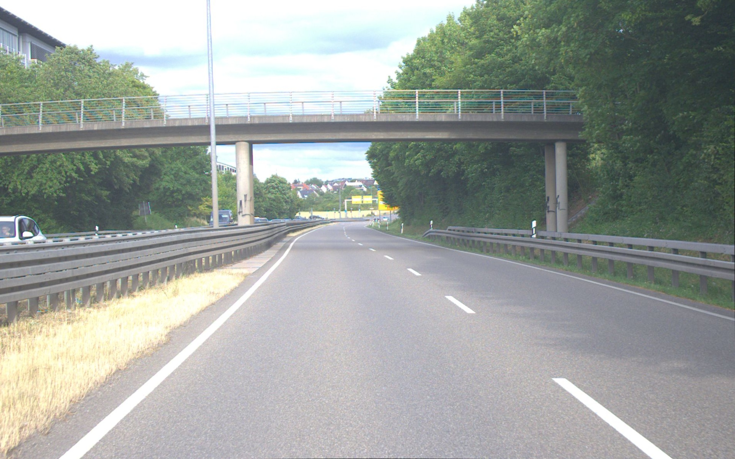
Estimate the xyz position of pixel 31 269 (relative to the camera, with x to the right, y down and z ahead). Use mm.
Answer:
(-4506, 599, 17698)

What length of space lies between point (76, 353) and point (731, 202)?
2730 centimetres

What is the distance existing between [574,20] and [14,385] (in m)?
32.5

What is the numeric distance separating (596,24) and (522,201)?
34.3m

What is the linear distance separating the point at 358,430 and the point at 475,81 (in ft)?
219

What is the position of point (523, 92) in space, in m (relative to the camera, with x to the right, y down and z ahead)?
(7.94, -6.58, 65.70)

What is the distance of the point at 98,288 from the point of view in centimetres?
2168

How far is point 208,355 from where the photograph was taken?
14084 mm

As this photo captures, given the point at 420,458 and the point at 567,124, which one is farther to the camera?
the point at 567,124

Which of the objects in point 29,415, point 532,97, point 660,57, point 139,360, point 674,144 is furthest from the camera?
point 532,97

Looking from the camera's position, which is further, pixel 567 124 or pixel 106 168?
pixel 106 168

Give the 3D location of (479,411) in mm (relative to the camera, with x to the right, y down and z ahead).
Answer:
(874, 1416, 10014)

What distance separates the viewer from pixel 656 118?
45380mm

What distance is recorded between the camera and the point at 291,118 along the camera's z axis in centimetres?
5621

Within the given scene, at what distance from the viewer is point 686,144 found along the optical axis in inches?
1771

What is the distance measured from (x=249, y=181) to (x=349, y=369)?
4562 cm

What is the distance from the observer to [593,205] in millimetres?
64513

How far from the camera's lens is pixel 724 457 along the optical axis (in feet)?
26.7

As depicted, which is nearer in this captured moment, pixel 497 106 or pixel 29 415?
pixel 29 415

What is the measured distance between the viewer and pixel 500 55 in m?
65.1

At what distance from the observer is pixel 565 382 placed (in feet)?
38.7

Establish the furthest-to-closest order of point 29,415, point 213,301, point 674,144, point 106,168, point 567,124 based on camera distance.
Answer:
1. point 106,168
2. point 567,124
3. point 674,144
4. point 213,301
5. point 29,415

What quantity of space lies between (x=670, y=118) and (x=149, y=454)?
132 feet
